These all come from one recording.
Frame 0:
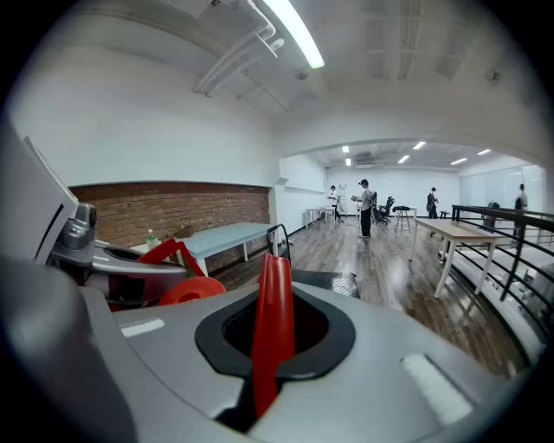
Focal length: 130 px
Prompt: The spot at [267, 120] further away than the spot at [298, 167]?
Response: nope

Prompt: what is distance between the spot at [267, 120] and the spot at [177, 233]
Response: approximately 2.93 meters

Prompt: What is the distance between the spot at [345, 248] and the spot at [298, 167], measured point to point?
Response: approximately 2.84 meters

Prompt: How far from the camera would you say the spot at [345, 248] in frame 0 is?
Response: approximately 2.59 meters

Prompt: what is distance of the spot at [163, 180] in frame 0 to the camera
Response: approximately 1.11 meters

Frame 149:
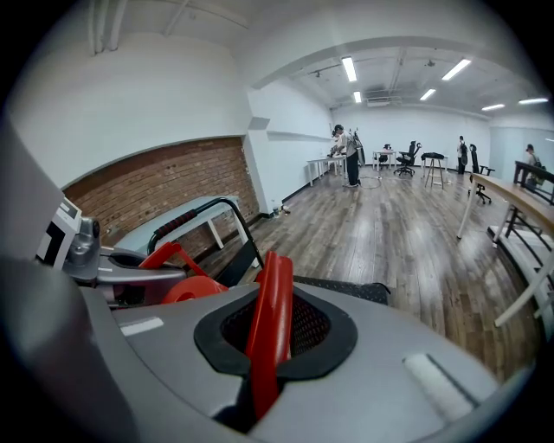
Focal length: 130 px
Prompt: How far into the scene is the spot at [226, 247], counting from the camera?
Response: approximately 1.66 meters

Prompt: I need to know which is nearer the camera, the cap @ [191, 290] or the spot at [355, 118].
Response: the cap @ [191, 290]

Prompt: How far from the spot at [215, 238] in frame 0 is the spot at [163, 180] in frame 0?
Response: approximately 0.88 meters

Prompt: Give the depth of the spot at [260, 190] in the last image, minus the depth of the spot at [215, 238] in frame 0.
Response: 0.78 meters

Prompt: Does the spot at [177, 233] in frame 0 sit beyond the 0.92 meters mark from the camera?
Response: yep

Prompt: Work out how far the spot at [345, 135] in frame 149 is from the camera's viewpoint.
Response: approximately 2.42 meters

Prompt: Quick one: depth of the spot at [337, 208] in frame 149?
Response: approximately 2.04 meters

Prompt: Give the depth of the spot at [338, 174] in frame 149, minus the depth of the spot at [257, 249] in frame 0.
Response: 1.78 meters

